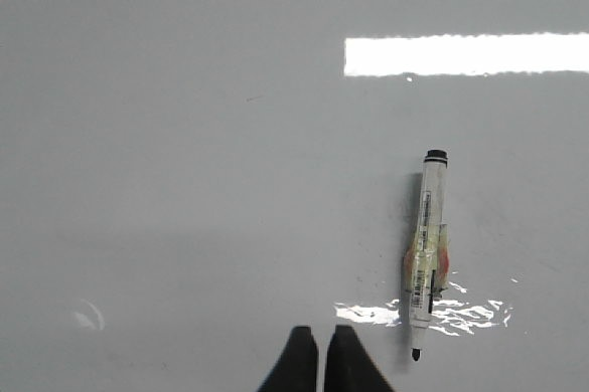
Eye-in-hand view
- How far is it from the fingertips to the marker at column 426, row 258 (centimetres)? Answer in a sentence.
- The distance separating the marker at column 426, row 258 from the fingertips is 20.9 centimetres.
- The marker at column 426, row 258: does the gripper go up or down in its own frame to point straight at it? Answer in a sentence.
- To aim directly at the marker at column 426, row 258, the end effector must shift, in its own frame, down.
